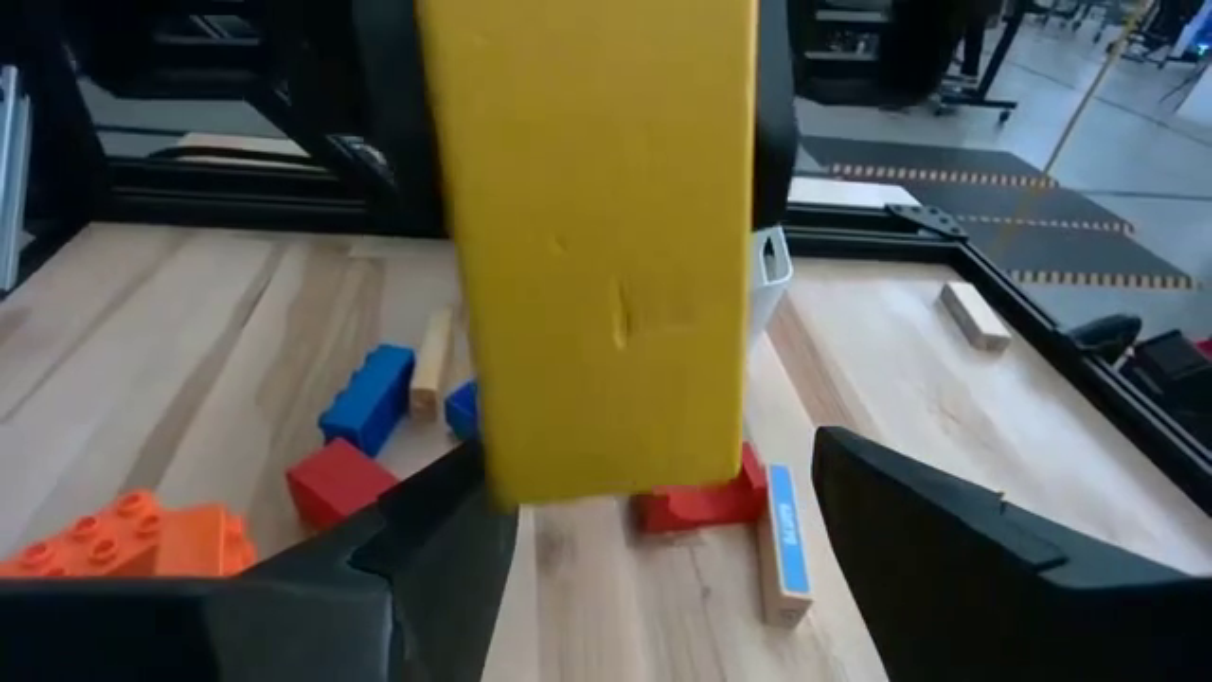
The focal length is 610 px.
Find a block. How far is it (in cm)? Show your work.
Location: (591, 247)
Opposite edges: (457, 252), (748, 252)
Apparent size = 748 - 457 = 291 px
Real size ≈ 3.0 cm
Distance = focal length * real size / apparent size = 610 * 3.0 / 291 = 6.3 cm
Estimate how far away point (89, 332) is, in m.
0.359
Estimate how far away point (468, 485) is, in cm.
8.0
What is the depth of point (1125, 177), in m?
3.650
